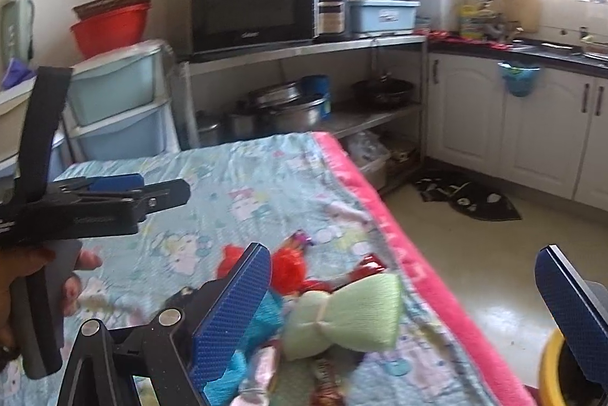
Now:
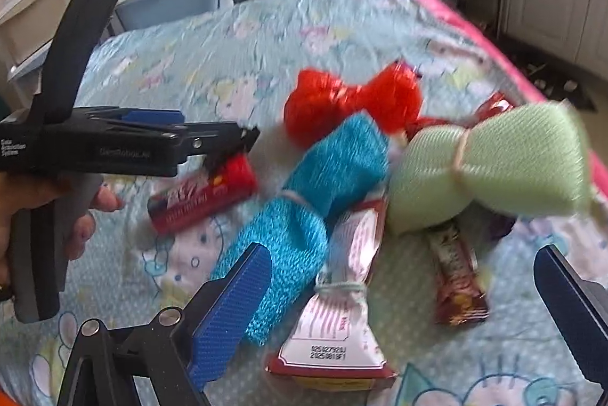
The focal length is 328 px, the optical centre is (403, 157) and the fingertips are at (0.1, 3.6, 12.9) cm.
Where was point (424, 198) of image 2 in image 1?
[300, 340]
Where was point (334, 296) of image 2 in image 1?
[249, 396]
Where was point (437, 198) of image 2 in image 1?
[307, 341]
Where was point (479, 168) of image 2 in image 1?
[330, 323]
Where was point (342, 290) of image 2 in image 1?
[253, 393]
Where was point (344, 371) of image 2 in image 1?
out of view
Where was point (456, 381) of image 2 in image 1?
out of view
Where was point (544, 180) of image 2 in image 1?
[368, 331]
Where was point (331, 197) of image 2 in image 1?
[246, 337]
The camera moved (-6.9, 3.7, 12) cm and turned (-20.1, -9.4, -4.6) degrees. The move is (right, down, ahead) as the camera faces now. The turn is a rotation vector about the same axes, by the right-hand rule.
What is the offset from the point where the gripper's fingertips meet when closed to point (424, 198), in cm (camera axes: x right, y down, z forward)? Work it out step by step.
In image 1: (300, 340)
Lens distortion: too large to triangulate
Depth by eye ≈ 19.2 cm
Right of the camera = (x - centre x) * depth / focal length = (424 - 403) * 19.2 / 328 = 1.2 cm
Down from the camera = (y - centre y) * depth / focal length = (198 - 157) * 19.2 / 328 = 2.4 cm
Offset = (right, down, depth) - fingertips = (1.2, 2.4, 19.2) - (0.1, 3.6, 12.9) = (1.1, -1.2, 6.3) cm
Would closing now pinch that exact spot? no
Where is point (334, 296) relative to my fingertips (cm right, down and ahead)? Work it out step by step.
In image 1: (249, 396)
Lens distortion: too large to triangulate
Depth by eye ≈ 15.5 cm
Right of the camera ≈ -3.5 cm
Down from the camera ≈ 7.1 cm
Offset = (right, down, depth) - fingertips = (-3.5, 7.1, 15.5) - (0.1, 3.6, 12.9) = (-3.6, 3.5, 2.6) cm
Would closing now pinch that exact spot? no
